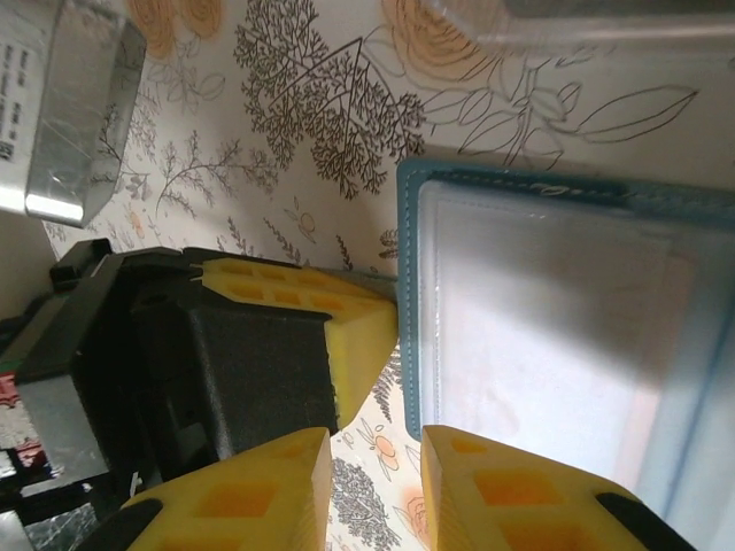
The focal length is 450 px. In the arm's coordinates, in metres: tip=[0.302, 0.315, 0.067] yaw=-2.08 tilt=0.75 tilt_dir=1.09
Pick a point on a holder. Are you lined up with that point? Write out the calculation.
Holder: at (551, 333)
Spot straight below the gripper: (482, 353)
Error right in the image ≈ 0.017 m
Error up in the image ≈ 0.014 m
Image right, in the arm's axes = (cos(yaw), sin(yaw)) = (cos(-2.08), sin(-2.08)) = (-0.487, -0.873)
Image up, in the arm's axes = (-sin(yaw), cos(yaw)) = (0.873, -0.487)
Move = error right × image right + error up × image up = 0.017 × (-0.487, -0.873) + 0.014 × (0.873, -0.487) = (0.004, -0.022) m
Goal = tip + move = (0.302, 0.315) + (0.004, -0.022) = (0.306, 0.293) m
Length of the move = √(0.004² + (-0.022)²) = 0.022 m
Lined up (within 0.02 m)? 0.022 ≥ 0.02, so no
